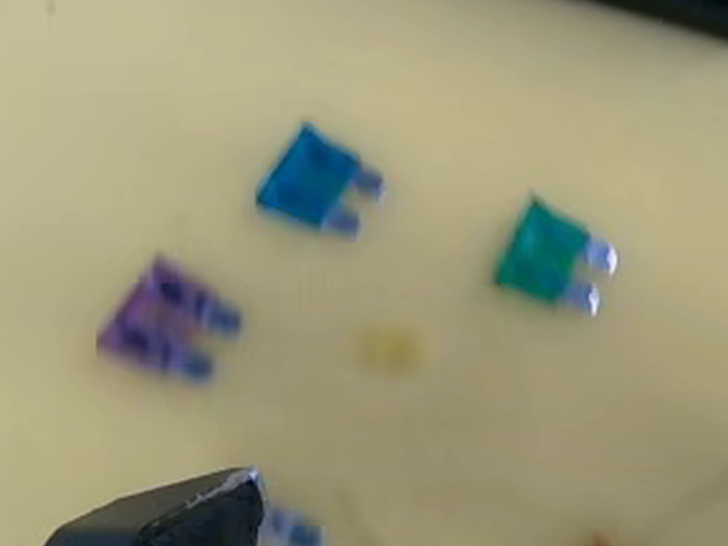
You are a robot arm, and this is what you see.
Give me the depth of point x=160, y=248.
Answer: 18.4 cm.
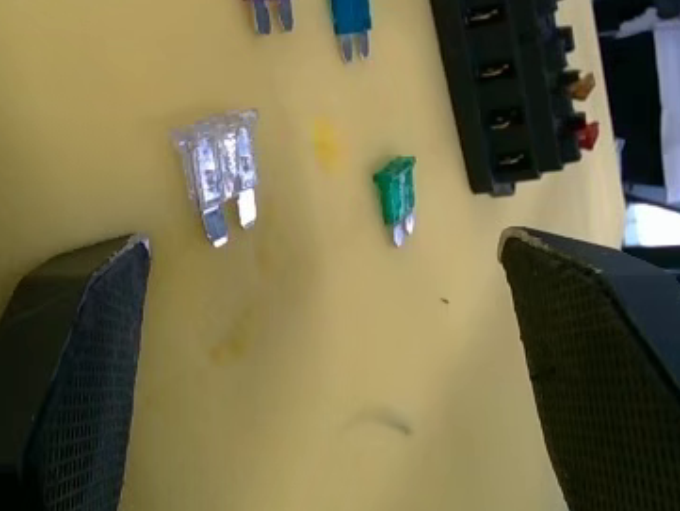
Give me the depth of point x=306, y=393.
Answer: 13.4 cm.
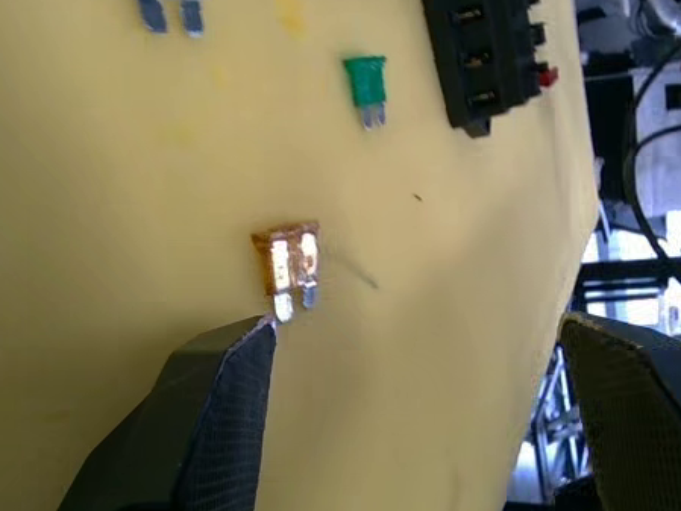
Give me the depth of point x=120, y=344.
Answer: 8.6 cm.
